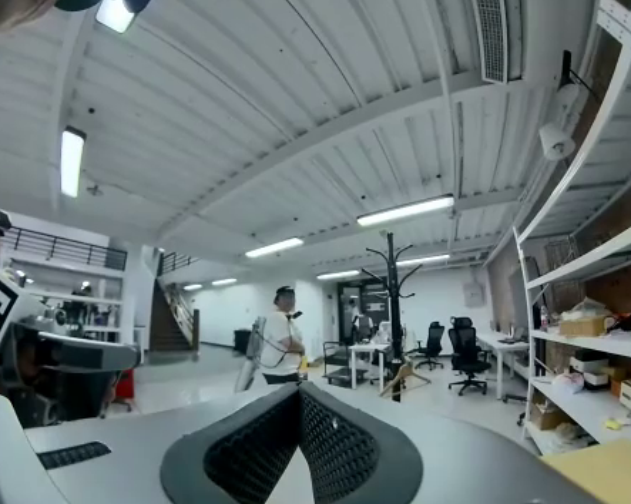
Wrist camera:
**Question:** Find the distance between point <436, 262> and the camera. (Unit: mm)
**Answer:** 5642 mm

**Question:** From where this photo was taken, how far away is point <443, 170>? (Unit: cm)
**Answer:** 241.4 cm

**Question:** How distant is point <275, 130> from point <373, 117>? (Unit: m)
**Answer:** 0.897 m

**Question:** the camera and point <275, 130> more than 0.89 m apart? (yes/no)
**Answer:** Yes

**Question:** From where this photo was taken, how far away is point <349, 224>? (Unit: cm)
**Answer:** 384.6 cm

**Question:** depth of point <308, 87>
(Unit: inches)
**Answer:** 59.1 in

